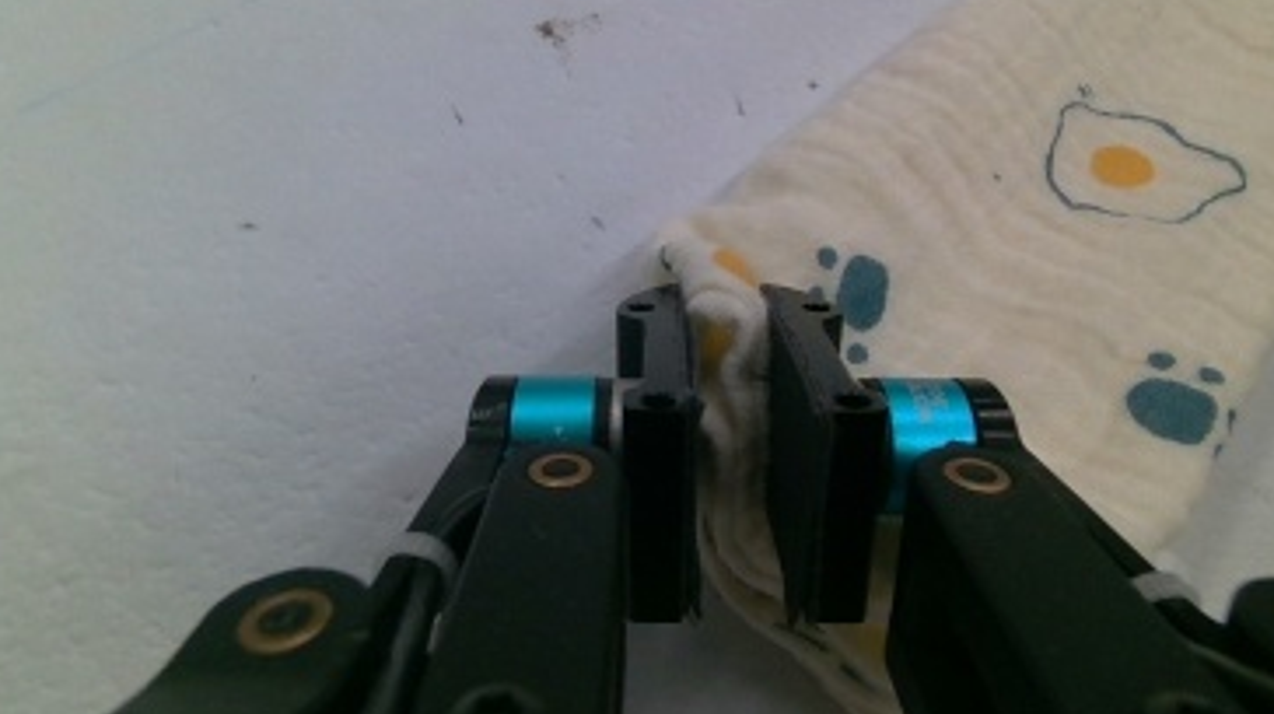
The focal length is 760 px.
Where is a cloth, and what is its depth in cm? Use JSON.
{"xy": [1058, 201], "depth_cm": 12.5}
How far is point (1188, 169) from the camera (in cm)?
13.6
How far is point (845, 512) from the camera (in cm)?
7.4
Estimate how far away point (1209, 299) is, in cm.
11.9
